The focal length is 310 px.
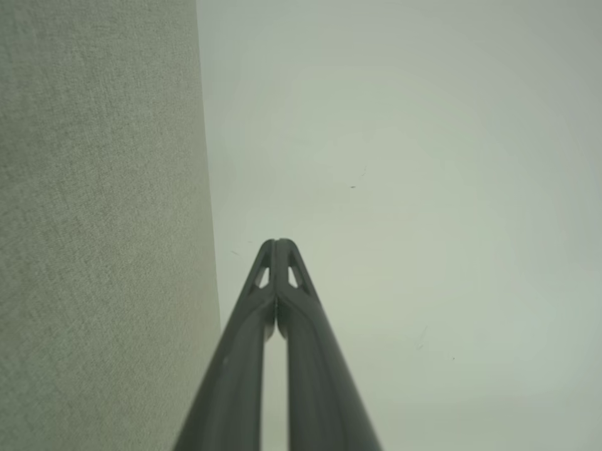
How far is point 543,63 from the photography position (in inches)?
18.32

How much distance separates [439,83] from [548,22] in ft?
0.531

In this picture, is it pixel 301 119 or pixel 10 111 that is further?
pixel 301 119

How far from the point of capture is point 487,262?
64.9cm

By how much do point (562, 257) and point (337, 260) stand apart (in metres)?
0.439

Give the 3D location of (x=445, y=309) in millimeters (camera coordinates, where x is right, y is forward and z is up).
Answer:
(324, 718, -188)

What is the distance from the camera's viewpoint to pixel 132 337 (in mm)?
190

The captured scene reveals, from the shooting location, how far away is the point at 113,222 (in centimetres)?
15.5

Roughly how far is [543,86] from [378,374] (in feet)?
2.296

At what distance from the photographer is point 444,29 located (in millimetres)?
458

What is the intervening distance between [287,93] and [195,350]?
1.360 feet

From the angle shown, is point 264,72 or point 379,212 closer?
point 264,72

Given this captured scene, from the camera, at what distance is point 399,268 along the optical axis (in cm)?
67.6

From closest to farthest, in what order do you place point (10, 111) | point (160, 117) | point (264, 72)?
point (10, 111) < point (160, 117) < point (264, 72)

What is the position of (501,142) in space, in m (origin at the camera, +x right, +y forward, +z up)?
(0.335, 0.530, 0.140)

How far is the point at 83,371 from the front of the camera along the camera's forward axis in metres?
0.146

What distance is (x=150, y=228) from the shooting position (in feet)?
0.654

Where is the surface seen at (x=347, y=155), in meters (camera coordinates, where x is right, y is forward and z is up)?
(0.083, 0.561, 0.128)

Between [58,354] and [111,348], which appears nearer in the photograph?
[58,354]

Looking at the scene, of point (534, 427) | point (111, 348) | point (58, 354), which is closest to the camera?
point (58, 354)

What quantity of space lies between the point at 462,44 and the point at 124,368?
0.583m

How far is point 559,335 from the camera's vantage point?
72.4 centimetres

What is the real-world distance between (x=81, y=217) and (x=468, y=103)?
0.564 meters
